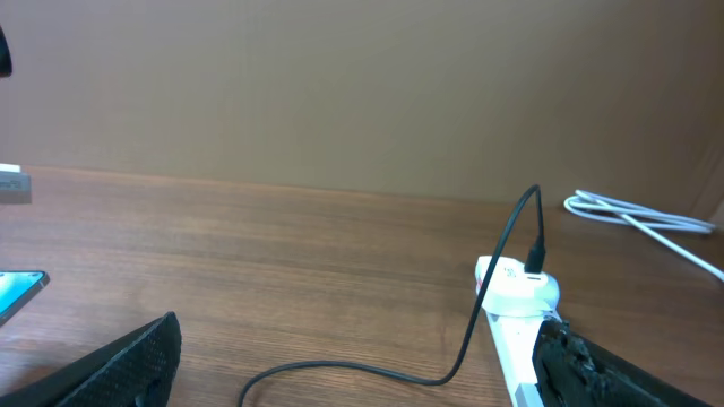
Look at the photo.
The phone at 24,283: left or right of the hand?
left

if the hand moves 0.068 meters straight ahead, does it still fall short of the phone at 24,283
yes

